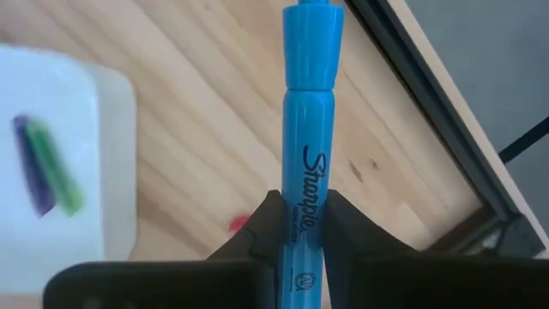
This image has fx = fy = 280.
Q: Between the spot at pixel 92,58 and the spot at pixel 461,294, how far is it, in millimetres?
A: 277 mm
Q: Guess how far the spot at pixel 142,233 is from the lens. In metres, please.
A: 0.276 m
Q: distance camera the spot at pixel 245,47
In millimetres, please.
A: 240 mm
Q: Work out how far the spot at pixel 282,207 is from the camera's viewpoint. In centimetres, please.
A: 9.0 cm
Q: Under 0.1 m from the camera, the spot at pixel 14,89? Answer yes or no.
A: no
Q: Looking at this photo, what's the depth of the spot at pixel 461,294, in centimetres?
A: 3.7 cm
